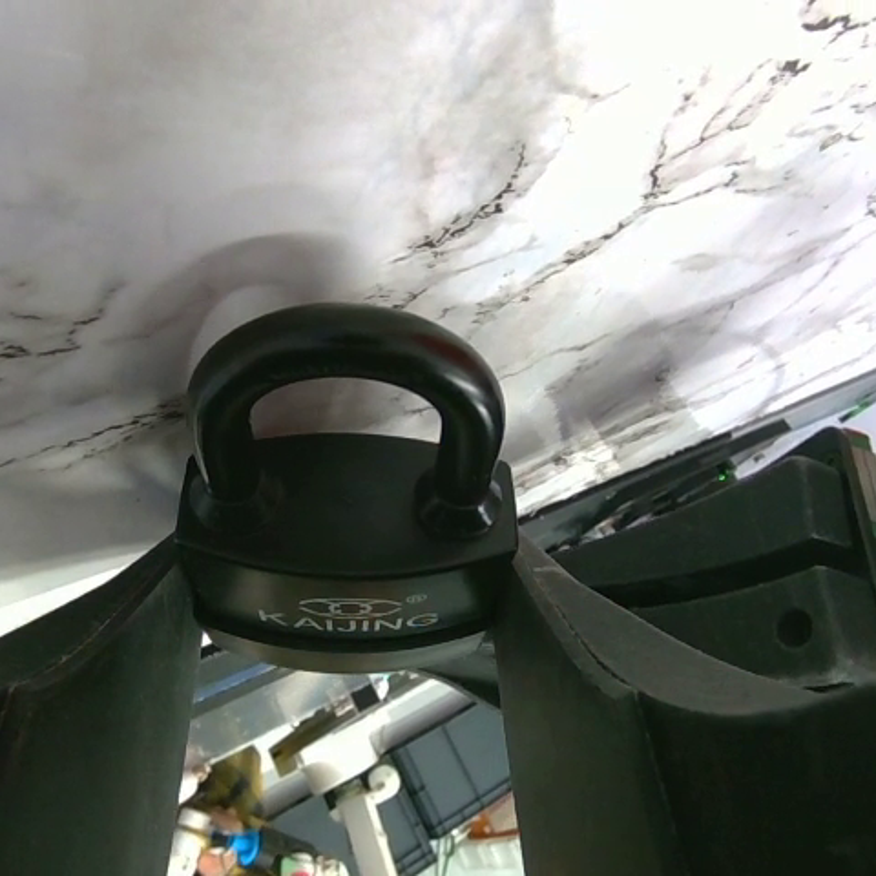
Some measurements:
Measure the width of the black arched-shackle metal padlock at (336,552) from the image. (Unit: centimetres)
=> 5.4
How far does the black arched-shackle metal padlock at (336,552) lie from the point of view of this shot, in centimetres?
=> 10.9
